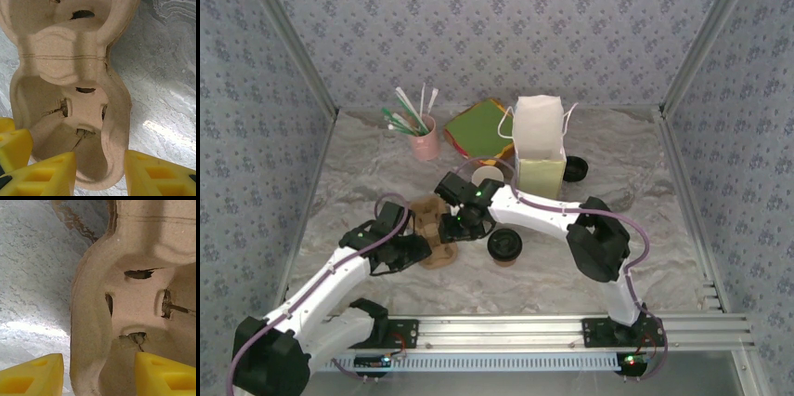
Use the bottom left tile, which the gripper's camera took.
Relative to the jaws, the side-to-side position of the carrier @ 154,267 is 3.0 cm to the right.
The pocket @ 99,363 is at a depth of 9.3 cm.
